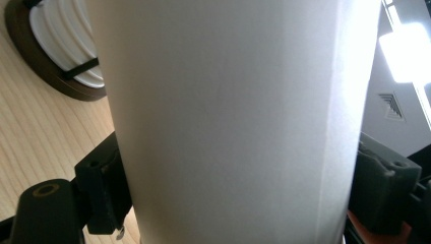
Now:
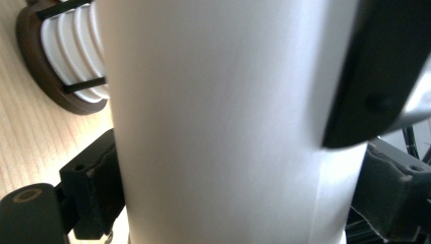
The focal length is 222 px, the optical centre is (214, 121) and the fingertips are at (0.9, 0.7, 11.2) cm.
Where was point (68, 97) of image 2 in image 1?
[69, 83]
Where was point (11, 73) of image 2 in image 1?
[6, 65]
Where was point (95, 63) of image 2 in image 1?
[86, 43]
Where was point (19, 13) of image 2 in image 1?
[7, 4]
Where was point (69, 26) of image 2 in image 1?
[55, 10]
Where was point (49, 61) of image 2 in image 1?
[42, 48]
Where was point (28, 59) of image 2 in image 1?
[22, 49]
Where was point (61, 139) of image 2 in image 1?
[69, 126]
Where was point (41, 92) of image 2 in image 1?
[41, 81]
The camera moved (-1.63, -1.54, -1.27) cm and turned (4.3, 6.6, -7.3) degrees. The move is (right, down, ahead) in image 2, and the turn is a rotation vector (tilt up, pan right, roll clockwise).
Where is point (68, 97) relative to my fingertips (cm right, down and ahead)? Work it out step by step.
In image 1: (69, 83)
Lens distortion: small
With the camera's turn undone = (69, 83) rotated by (-4.3, -6.6, 7.3) degrees = (37, 76)
Parallax in x = 37 − 68 = -31 px
Pixels from centre = 37 − 214 = -177 px
Depth = (focal length × move right − pixels from centre × move ahead) ÷ parallax = (222 × (-1.63) − (-177) × (-1.27)) ÷ (-31) = (-361.86 − 224.79) ÷ (-31) = -586.65 ÷ (-31) = 18.9 cm
Right of the camera ≈ -12.6 cm
Down from the camera ≈ -2.1 cm
From the fingertips = (right, down, depth) − fingertips = (-12.6, -2.1, 18.9) − (0.9, 0.7, 11.2) = (-13.5, -2.8, 7.7) cm
Would closing now pinch that exact spot? no
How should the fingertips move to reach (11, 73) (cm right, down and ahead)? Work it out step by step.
In image 1: (6, 65)
Lens distortion: small
With the camera's turn undone = (6, 65) rotated by (-4.3, -6.6, 7.3) degrees = (-33, 46)
Parallax in x = -33 − 11 = -44 px
Pixels from centre = -33 − 214 = -247 px
Depth = (focal length × move right − pixels from centre × move ahead) ÷ parallax = (222 × (-1.63) − (-247) × (-1.27)) ÷ (-44) = (-361.86 − 313.69) ÷ (-44) = -675.55 ÷ (-44) = 15.4 cm
Right of the camera = (x − centre x) × depth ÷ focal length = (11 − 214) × 15.4 ÷ 222 = -14.1 cm
Down from the camera = (y − centre y) × depth ÷ focal length = (73 − 121) × 15.4 ÷ 222 = -3.3 cm
From the fingertips = (right, down, depth) − fingertips = (-14.1, -3.3, 15.4) − (0.9, 0.7, 11.2) = (-15.0, -4.0, 4.2) cm
Would closing now pinch that exact spot? no
